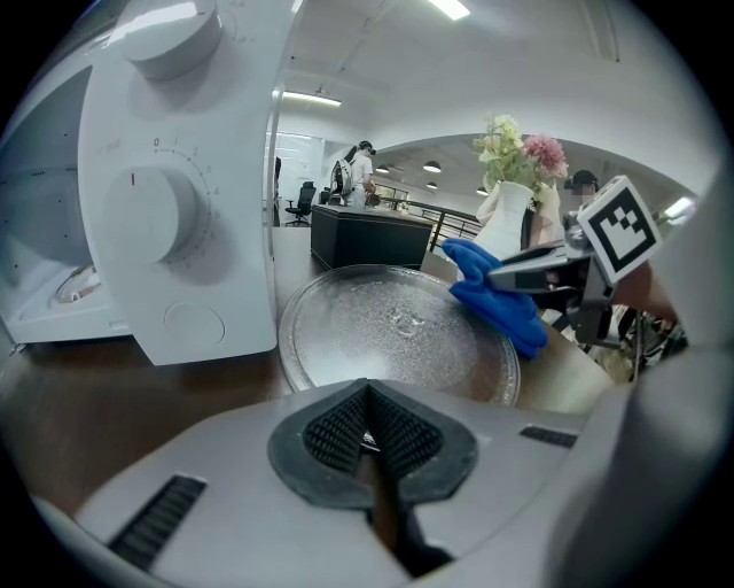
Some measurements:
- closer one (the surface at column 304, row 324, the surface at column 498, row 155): surface at column 304, row 324
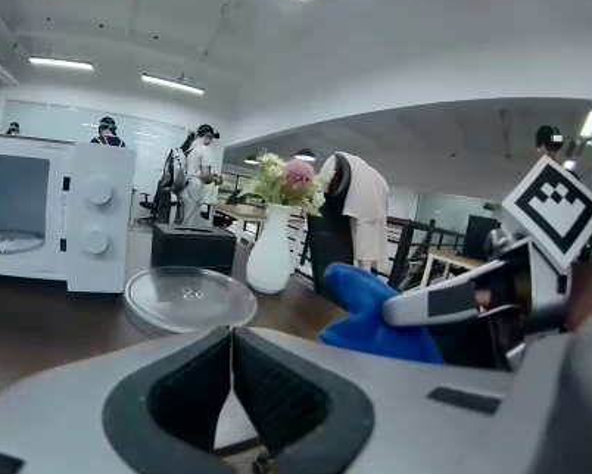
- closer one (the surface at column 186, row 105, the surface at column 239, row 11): surface at column 239, row 11
